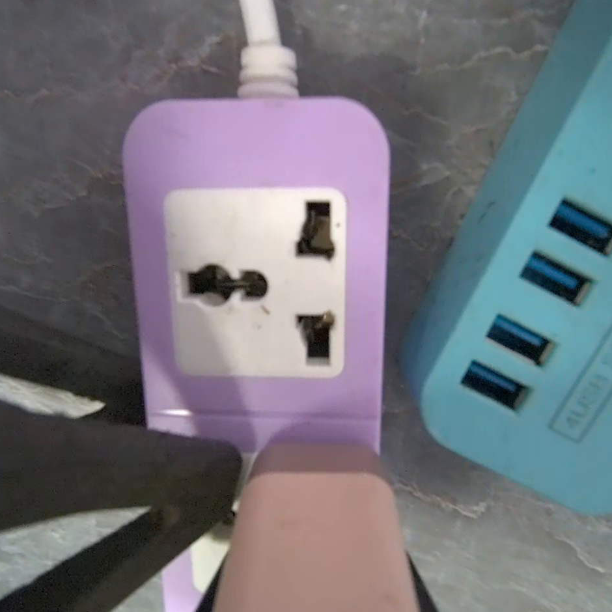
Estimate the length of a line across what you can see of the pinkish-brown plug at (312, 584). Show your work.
True size ≈ 2.6 cm
Edges: (220, 584), (413, 584)
Size in pixels = 413 - 220 = 193 px
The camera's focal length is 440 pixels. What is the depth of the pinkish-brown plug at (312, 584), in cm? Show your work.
Depth = focal length · true size / size in pixels = 440 · 2.6 / 193 = 5.9 cm
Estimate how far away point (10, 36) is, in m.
0.106
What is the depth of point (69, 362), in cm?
9.0
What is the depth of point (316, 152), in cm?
7.8
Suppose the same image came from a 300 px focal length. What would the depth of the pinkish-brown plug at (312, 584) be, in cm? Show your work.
Depth = focal length · true size / size in pixels = 300 · 2.6 / 193 = 4.0 cm
